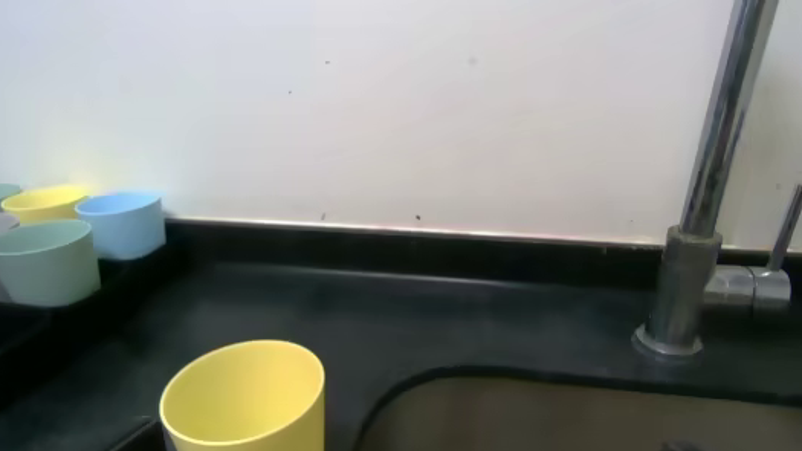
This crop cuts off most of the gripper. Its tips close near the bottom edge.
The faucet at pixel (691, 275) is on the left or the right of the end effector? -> right
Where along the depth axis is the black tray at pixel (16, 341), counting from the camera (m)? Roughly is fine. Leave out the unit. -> 0.35
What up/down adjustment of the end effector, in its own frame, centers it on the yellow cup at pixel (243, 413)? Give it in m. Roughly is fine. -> 0.12 down
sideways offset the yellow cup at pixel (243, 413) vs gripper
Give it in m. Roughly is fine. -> 0.09 to the left
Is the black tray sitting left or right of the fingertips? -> left
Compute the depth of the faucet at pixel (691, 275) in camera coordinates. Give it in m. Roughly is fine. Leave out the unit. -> 0.35
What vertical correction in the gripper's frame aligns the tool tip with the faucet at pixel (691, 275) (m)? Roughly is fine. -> 0.09 down
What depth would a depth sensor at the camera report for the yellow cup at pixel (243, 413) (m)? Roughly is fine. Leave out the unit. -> 0.27
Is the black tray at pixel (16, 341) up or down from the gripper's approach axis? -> down
